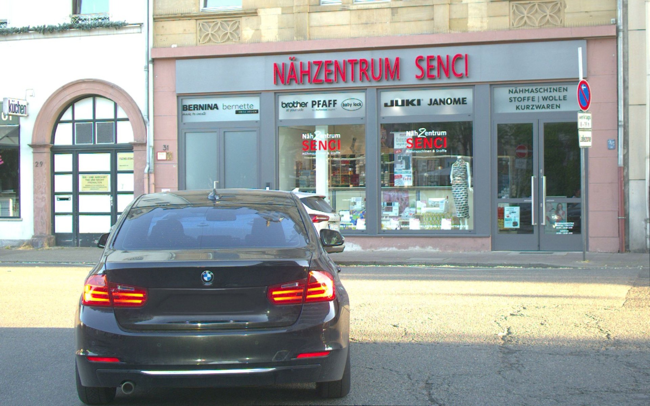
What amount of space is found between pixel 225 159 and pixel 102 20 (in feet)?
15.2

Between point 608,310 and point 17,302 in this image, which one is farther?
point 17,302

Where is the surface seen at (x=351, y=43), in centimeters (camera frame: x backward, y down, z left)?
(-2529, -338, -62)

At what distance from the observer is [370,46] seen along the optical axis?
25138 millimetres

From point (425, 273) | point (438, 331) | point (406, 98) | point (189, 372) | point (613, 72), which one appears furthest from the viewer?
point (406, 98)

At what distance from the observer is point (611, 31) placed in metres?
23.5

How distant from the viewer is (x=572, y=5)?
2397cm

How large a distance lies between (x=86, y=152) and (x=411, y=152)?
7.92 metres

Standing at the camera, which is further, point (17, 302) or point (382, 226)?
point (382, 226)

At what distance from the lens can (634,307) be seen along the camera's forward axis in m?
13.2

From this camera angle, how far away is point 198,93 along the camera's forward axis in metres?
26.7

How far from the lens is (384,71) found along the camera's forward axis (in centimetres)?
2513

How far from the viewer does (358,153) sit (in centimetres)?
2902

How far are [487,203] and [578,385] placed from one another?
16.3 meters

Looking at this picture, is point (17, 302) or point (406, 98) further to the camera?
point (406, 98)

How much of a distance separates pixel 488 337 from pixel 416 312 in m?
2.02

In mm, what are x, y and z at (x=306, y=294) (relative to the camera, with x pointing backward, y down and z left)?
(-6836, 563, 93)

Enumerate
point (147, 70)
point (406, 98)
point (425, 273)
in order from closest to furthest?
1. point (425, 273)
2. point (406, 98)
3. point (147, 70)

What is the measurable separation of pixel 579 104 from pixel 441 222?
4.04m

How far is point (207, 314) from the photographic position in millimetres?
6771

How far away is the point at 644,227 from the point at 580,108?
2.76 meters

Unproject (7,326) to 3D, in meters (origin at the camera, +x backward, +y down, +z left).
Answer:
(-12.40, 1.36, 3.37)

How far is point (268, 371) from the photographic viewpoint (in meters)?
6.69
